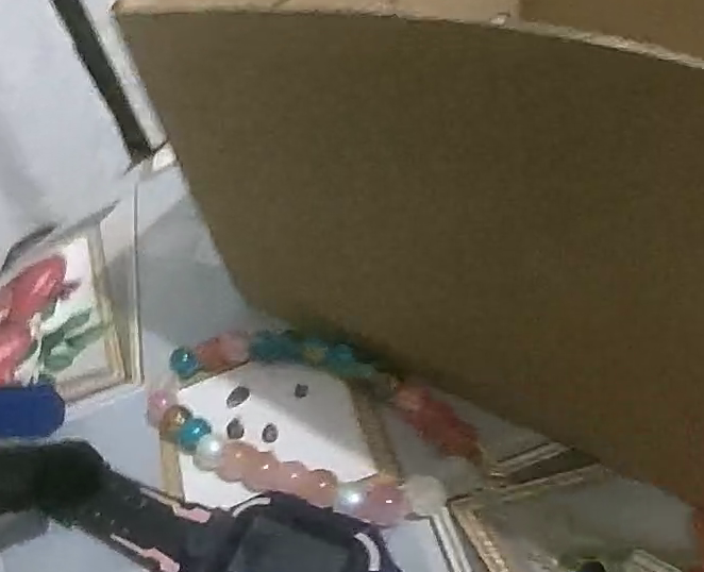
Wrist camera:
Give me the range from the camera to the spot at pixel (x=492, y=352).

6.0 inches

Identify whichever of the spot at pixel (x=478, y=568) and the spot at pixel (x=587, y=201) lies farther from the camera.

the spot at pixel (x=478, y=568)

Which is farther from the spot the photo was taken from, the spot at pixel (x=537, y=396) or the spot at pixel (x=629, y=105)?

the spot at pixel (x=537, y=396)

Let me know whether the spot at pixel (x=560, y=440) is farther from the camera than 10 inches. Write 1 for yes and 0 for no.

0

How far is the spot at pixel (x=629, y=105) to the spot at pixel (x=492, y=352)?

3.2 inches

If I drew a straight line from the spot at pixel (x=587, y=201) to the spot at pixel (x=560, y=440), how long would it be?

3.2 inches

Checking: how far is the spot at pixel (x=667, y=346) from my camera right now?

4.4 inches

